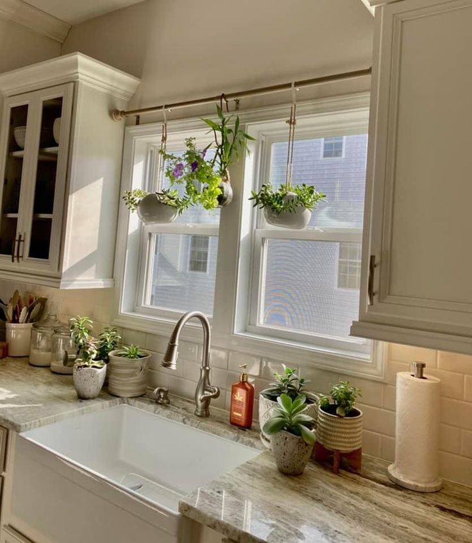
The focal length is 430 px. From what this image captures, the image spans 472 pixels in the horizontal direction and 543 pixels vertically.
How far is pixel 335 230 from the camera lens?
172 cm

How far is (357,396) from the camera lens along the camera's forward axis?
1.50 meters

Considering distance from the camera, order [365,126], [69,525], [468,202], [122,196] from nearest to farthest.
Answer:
[468,202]
[69,525]
[365,126]
[122,196]

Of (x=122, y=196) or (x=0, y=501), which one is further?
(x=122, y=196)

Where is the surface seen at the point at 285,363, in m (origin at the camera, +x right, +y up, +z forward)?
(0.19, -0.36, 1.68)

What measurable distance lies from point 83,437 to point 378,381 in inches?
46.8

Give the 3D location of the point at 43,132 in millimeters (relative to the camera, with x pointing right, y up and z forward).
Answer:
(-971, 699, 2164)

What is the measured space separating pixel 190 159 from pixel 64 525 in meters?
1.40

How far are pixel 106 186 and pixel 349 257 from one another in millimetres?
1273

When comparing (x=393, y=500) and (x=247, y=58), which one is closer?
(x=393, y=500)

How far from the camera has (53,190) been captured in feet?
6.92

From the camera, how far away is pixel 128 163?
2.24 m

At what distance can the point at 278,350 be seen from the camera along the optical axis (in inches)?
66.5

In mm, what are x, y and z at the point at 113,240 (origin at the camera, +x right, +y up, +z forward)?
(-641, 163, 2254)

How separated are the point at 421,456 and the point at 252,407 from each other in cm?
64

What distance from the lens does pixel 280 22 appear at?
1.79 m

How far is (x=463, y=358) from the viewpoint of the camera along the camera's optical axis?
1338 millimetres

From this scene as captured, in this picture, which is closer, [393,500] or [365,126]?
[393,500]

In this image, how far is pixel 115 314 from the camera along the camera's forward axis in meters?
2.23

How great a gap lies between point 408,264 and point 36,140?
1896 mm

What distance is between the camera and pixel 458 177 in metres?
1.06

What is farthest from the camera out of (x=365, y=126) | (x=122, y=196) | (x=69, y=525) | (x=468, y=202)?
(x=122, y=196)

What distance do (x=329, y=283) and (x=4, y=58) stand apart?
227cm
